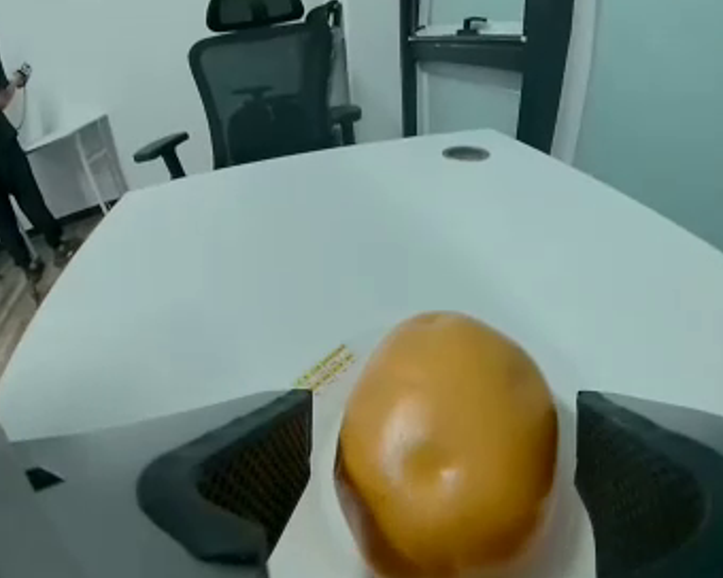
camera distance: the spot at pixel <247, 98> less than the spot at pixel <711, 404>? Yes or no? No.
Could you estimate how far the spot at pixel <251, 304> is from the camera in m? 0.247
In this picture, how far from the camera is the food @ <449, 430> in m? 0.085
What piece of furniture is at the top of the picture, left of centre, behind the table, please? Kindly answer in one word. Chair
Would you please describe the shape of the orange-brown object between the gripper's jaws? It has a rounded, slightly oval shape.
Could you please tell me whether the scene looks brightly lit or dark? The scene looks brightly lit.
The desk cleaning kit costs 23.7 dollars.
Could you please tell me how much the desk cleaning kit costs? The desk cleaning kit costs 23.7 dollars.
